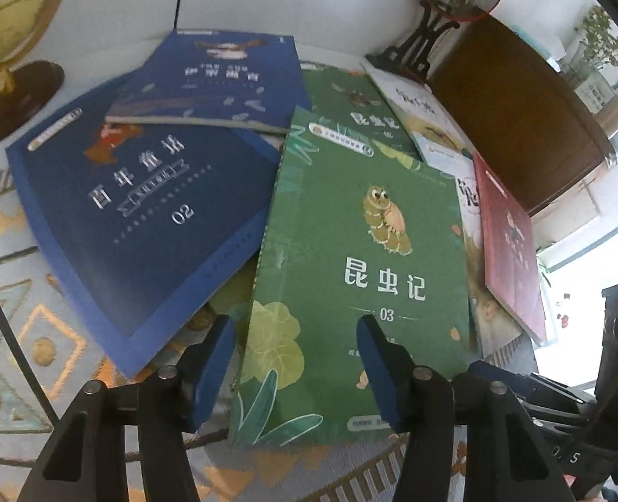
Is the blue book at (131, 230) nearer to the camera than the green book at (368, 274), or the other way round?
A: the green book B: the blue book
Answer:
B: the blue book
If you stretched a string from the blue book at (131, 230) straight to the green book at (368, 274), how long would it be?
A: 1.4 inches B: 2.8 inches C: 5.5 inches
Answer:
C: 5.5 inches
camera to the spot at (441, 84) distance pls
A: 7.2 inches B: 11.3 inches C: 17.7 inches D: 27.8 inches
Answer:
C: 17.7 inches
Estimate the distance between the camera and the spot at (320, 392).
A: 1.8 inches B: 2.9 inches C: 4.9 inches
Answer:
C: 4.9 inches
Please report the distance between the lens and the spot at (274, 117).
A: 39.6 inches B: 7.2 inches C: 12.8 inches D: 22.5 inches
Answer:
B: 7.2 inches
